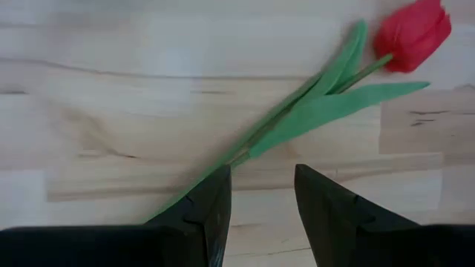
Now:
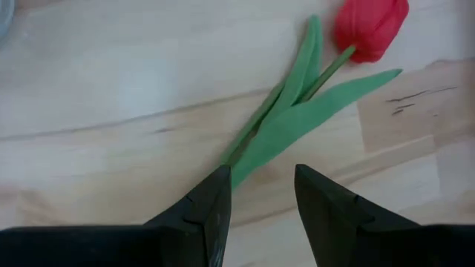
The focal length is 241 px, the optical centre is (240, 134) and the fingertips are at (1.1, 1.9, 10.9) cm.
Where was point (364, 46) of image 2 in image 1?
[401, 56]
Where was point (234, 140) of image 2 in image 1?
[267, 116]
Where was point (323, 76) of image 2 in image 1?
[357, 76]
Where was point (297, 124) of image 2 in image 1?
[325, 113]
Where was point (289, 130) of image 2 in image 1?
[316, 115]
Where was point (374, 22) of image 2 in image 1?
[416, 36]
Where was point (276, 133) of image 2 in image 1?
[305, 116]
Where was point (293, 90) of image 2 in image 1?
[328, 82]
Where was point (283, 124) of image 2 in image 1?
[313, 110]
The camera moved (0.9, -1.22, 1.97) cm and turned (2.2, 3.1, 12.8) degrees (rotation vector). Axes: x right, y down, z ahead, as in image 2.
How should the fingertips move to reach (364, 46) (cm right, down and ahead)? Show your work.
Match in image 1: (401, 56)
Lens distortion: small
With the camera's turn undone = (401, 56) rotated by (-2.2, -3.1, -12.8) degrees = (362, 38)
Disparity in y = 38 − 46 = -8 px, too small to triangulate
Estimated depth ≈ 12.7 cm
Right of the camera = (x − centre x) × depth / focal length = (364 − 240) × 12.7 / 241 = 6.5 cm
Down from the camera = (y − centre y) × depth / focal length = (46 − 134) × 12.7 / 241 = -4.6 cm
Offset = (right, down, depth) − fingertips = (6.5, -4.6, 12.7) − (1.1, 1.9, 10.9) = (5.4, -6.5, 1.8) cm
Between the fingers? no
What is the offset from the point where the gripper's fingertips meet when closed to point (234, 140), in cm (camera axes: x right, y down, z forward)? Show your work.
Match in image 1: (267, 116)
Lens distortion: small
With the camera's turn undone = (267, 116) rotated by (-2.2, -3.1, -12.8) degrees = (250, 121)
Disparity in y = 121 − 140 = -19 px
Pixels from centre = 121 − 134 = -13 px
Depth = (focal length × move down − pixels from centre × move ahead) / disparity = (241 × (-1.22) − (-13) × 1.97) / (-19) = (-294.02 − (-25.61)) / (-19) = -268.41 / (-19) = 14.1 cm
Right of the camera = (x − centre x) × depth / focal length = (234 − 240) × 14.1 / 241 = -0.4 cm
Down from the camera = (y − centre y) × depth / focal length = (140 − 134) × 14.1 / 241 = 0.4 cm
Offset = (right, down, depth) − fingertips = (-0.4, 0.4, 14.1) − (1.1, 1.9, 10.9) = (-1.5, -1.5, 3.2) cm
Between the fingers? no
